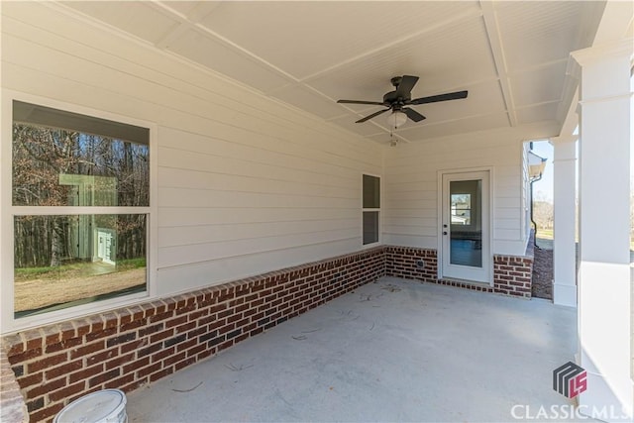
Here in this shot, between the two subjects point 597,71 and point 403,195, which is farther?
point 403,195

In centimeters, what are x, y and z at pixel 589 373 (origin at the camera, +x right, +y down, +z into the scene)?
(199, 118, 205)

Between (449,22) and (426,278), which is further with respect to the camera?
(426,278)

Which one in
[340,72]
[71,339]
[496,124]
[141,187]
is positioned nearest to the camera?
[71,339]

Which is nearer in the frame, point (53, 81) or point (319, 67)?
point (53, 81)

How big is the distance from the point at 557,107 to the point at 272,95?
12.8ft

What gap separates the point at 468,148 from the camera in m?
5.28

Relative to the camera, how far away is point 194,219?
285 cm

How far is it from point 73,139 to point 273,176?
2.03m

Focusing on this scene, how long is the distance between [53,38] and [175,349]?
2.66 m

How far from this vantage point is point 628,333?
195 centimetres

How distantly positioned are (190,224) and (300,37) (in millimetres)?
2011

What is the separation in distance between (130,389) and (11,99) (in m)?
2.31

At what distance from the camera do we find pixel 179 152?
8.95 ft

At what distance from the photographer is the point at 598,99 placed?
6.70ft

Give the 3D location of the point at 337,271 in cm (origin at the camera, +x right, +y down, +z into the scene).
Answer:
(34, 102, 475)

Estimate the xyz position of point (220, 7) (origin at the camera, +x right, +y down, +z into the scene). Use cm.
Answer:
(-70, -147, 203)

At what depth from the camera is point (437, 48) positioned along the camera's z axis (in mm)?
2518

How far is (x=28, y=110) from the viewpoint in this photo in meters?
1.95

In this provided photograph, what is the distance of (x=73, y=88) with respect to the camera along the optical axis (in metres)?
2.12

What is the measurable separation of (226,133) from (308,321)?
2.59m

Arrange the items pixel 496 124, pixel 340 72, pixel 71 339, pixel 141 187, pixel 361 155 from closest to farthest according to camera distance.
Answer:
1. pixel 71 339
2. pixel 141 187
3. pixel 340 72
4. pixel 496 124
5. pixel 361 155

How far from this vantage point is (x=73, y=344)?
2037 mm
